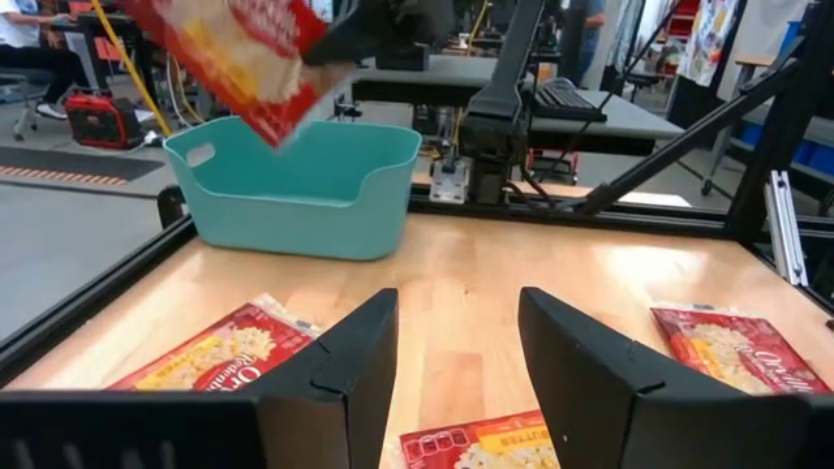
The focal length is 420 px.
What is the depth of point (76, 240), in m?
2.060
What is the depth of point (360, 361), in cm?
6.8
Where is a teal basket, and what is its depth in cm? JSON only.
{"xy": [317, 190], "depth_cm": 60.5}
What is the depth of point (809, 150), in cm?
240.1
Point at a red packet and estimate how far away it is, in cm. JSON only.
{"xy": [727, 345], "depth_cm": 36.6}
